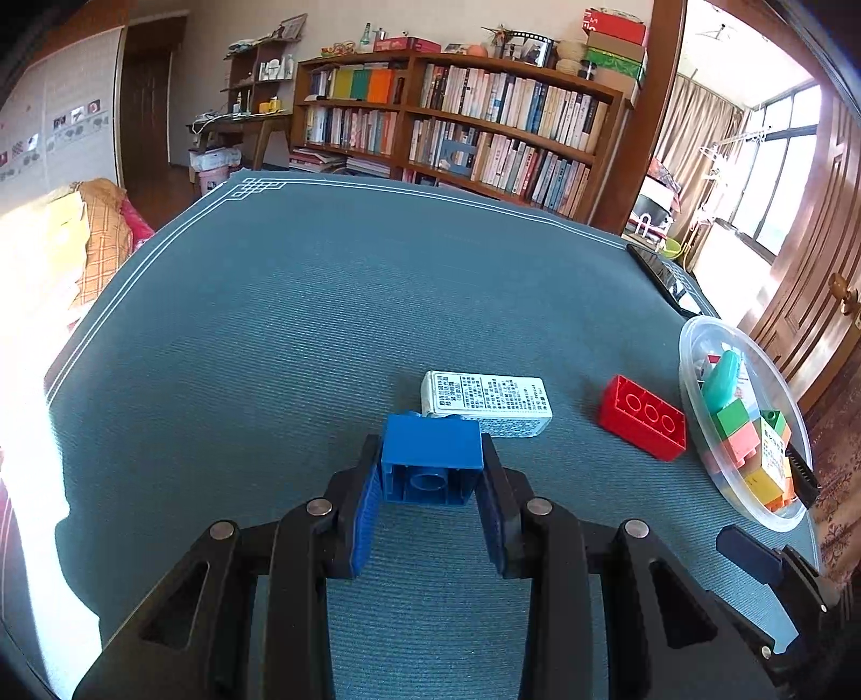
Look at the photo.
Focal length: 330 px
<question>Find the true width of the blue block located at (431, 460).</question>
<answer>31 mm.</answer>
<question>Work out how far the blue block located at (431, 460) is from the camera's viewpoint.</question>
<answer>98 mm.</answer>
